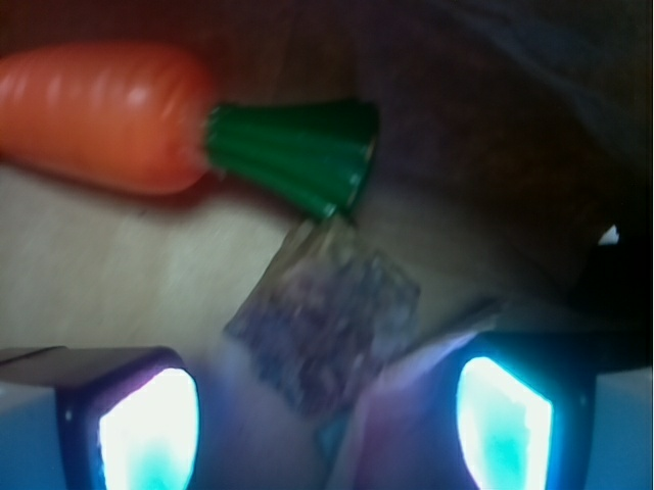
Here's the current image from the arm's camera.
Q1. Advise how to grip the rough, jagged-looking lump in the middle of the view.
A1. Gently, around its sides

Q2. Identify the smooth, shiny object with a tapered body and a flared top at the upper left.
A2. It is a toy carrot with an orange body and a green top.

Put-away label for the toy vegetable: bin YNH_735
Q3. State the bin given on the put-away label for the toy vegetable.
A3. YNH_735

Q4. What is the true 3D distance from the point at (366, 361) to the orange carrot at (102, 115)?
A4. 6.4 cm

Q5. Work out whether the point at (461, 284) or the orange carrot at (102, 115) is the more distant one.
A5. the point at (461, 284)

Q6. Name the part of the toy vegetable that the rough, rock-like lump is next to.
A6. The green top

